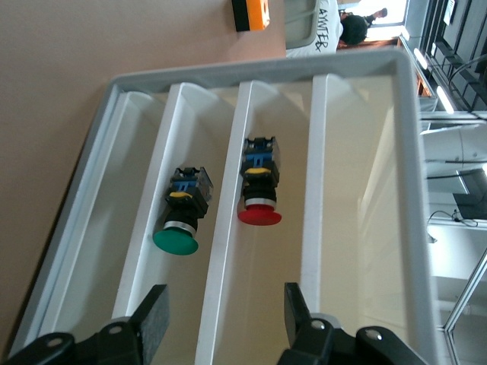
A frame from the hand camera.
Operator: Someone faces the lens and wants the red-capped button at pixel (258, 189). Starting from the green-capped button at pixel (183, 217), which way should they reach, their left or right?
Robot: left
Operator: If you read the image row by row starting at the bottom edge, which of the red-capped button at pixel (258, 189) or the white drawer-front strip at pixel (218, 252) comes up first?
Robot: the white drawer-front strip
